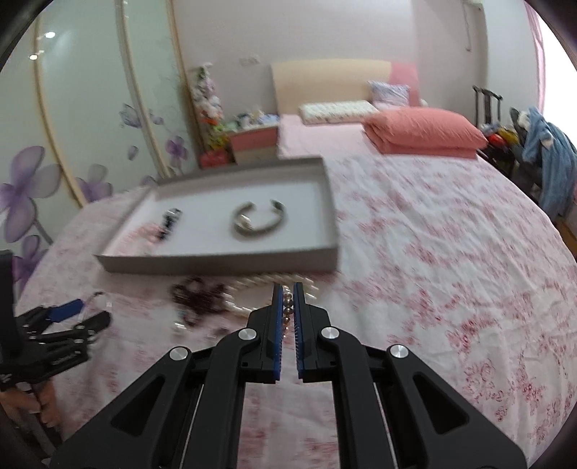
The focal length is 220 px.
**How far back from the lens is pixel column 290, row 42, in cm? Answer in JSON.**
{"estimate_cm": 152.8}

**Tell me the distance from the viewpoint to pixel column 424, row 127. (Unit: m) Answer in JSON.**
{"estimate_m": 0.913}

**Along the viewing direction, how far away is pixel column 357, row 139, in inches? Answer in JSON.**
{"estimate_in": 51.8}

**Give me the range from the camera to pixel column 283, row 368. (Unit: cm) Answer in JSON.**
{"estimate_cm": 14.6}

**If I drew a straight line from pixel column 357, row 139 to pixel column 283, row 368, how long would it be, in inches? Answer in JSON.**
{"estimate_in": 56.9}

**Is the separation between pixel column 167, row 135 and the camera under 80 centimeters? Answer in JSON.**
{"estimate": false}

